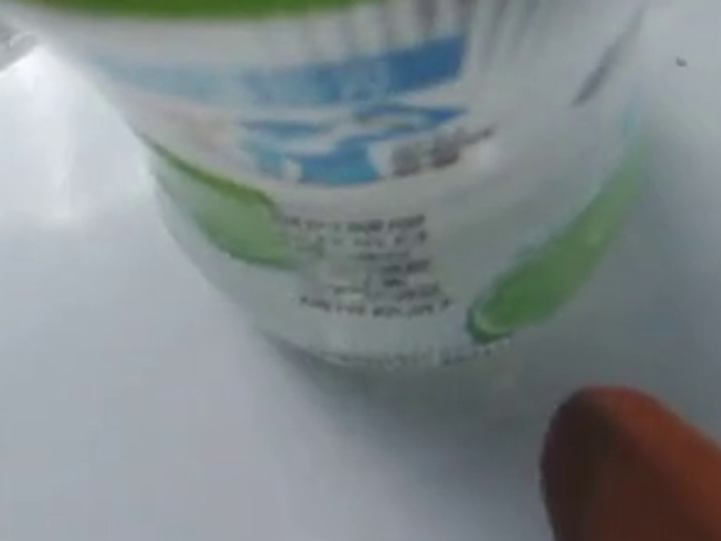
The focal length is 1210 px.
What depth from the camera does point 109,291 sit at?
0.199 meters

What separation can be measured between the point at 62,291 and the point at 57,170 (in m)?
0.021

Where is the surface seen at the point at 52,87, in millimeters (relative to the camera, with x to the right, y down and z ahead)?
(-54, -32, 206)

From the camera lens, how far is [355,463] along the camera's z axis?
19.0cm

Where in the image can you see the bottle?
(394,200)

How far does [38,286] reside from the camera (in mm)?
200

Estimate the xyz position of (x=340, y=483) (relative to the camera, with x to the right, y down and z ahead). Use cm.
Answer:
(-0.3, 3.2, 19.0)

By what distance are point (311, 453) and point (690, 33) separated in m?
0.091

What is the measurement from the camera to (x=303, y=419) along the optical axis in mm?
192

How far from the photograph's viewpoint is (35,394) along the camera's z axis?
0.196 meters

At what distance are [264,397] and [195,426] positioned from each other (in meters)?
0.012

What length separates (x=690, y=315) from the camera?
19.1 cm

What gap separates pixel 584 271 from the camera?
171 millimetres

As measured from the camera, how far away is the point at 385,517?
7.41 inches

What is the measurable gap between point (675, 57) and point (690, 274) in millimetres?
35
